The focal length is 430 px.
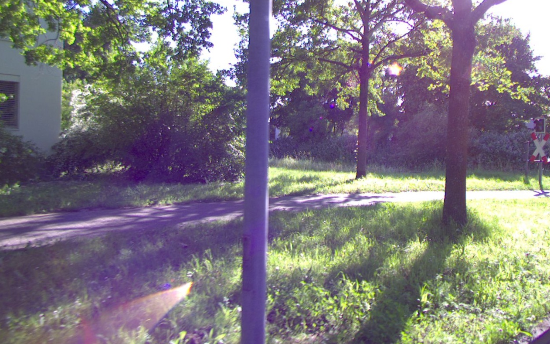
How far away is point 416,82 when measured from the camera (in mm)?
40171

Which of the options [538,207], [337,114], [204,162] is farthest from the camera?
[337,114]

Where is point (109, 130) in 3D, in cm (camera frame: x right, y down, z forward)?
(-707, -170, 1860)

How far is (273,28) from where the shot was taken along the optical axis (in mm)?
2512

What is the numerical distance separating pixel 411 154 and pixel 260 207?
28.8m

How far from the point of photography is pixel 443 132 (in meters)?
32.3

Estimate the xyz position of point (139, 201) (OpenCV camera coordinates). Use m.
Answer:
(-2.90, 0.60, 9.37)

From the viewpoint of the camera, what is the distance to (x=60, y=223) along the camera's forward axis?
7.23 meters

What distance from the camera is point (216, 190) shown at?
11461mm

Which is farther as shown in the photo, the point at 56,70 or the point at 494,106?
the point at 494,106

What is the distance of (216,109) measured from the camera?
642 inches

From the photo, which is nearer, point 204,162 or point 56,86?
point 204,162

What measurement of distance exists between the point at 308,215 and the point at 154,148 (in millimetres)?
10027

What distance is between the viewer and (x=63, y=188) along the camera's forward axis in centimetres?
1173

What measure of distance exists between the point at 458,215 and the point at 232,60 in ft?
37.1

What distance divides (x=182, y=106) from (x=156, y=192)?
20.3ft

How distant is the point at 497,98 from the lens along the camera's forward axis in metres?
36.6

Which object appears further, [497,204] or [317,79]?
[317,79]

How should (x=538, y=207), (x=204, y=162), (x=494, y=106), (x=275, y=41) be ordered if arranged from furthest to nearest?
(x=494, y=106) > (x=204, y=162) > (x=538, y=207) > (x=275, y=41)

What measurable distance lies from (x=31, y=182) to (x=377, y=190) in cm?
1032

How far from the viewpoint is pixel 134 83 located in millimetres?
16905

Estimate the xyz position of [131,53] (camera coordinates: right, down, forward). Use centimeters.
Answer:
(-508, -404, 1527)

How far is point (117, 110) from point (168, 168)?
3519mm
